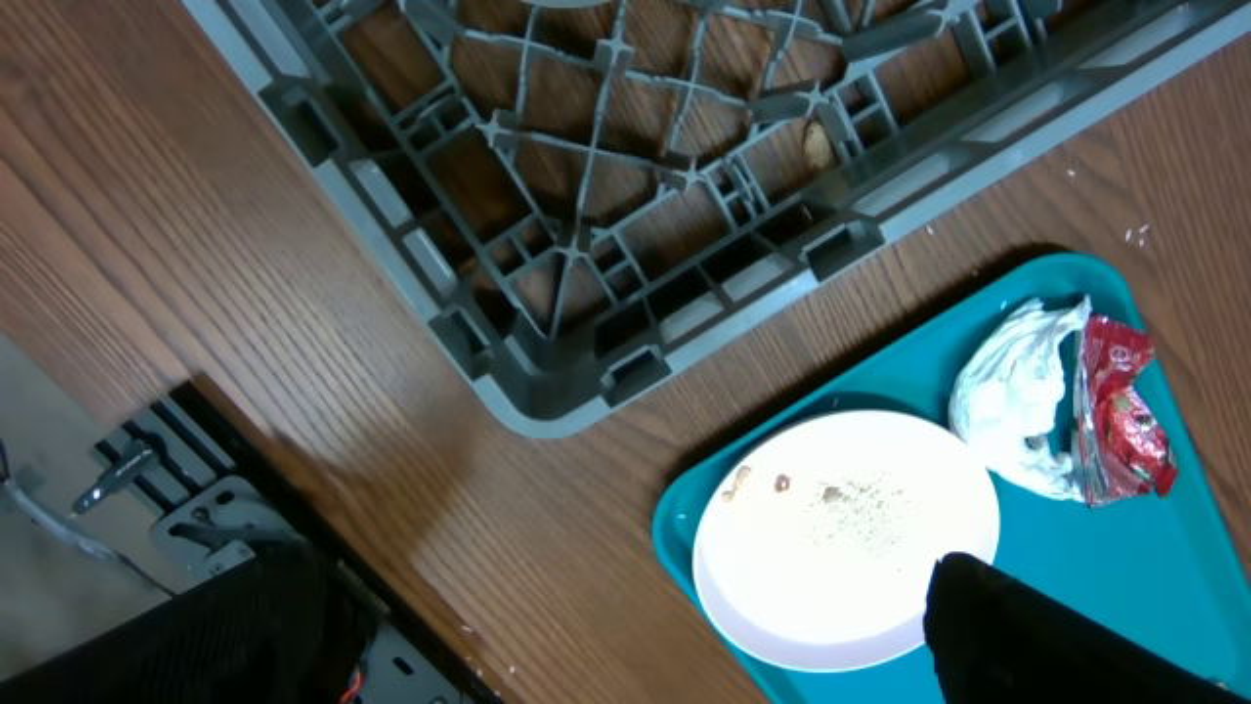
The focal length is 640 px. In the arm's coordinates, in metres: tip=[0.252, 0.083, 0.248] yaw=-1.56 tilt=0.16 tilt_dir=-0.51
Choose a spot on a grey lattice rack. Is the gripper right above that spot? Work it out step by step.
Grey lattice rack: pixel (554, 372)
Spot straight below the gripper: (588, 269)
Gap right in the picture ≈ -0.017 m
Gap up in the picture ≈ -0.040 m
Picture right, in the arm's axes = (cos(yaw), sin(yaw)) = (cos(-1.56), sin(-1.56)) = (0.011, -1.000)
Picture up, in the arm's axes = (-sin(yaw), cos(yaw)) = (1.000, 0.011)
Move = gap right × picture right + gap up × picture up = -0.017 × (0.011, -1.000) + (-0.040) × (1.000, 0.011) = (-0.040, 0.017) m
New position = tip + move = (0.252, 0.083) + (-0.040, 0.017) = (0.212, 0.100) m
Distance to move = √((-0.040)² + 0.017²) = 0.043 m
Lined up (within 0.02 m)? 0.043 ≥ 0.02, so no
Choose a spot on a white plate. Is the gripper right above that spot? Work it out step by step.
White plate: pixel (818, 550)
Spot straight below the gripper: (588, 269)
Gap right in the picture ≈ 0.142 m
Gap up in the picture ≈ -0.180 m
Picture right, in the arm's axes = (cos(yaw), sin(yaw)) = (cos(-1.56), sin(-1.56)) = (0.011, -1.000)
Picture up, in the arm's axes = (-sin(yaw), cos(yaw)) = (1.000, 0.011)
Move = gap right × picture right + gap up × picture up = 0.142 × (0.011, -1.000) + (-0.180) × (1.000, 0.011) = (-0.178, -0.144) m
New position = tip + move = (0.252, 0.083) + (-0.178, -0.144) = (0.074, -0.061) m
Distance to move = √((-0.178)² + (-0.144)²) = 0.229 m
Lined up (within 0.02 m)? 0.229 ≥ 0.02, so no
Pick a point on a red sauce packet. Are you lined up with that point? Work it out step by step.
Red sauce packet: pixel (1122, 452)
Spot straight below the gripper: (588, 269)
Gap right in the picture ≈ 0.316 m
Gap up in the picture ≈ -0.109 m
Picture right, in the arm's axes = (cos(yaw), sin(yaw)) = (cos(-1.56), sin(-1.56)) = (0.011, -1.000)
Picture up, in the arm's axes = (-sin(yaw), cos(yaw)) = (1.000, 0.011)
Move = gap right × picture right + gap up × picture up = 0.316 × (0.011, -1.000) + (-0.109) × (1.000, 0.011) = (-0.106, -0.317) m
New position = tip + move = (0.252, 0.083) + (-0.106, -0.317) = (0.146, -0.234) m
Distance to move = √((-0.106)² + (-0.317)²) = 0.334 m
Lined up (within 0.02 m)? 0.334 ≥ 0.02, so no
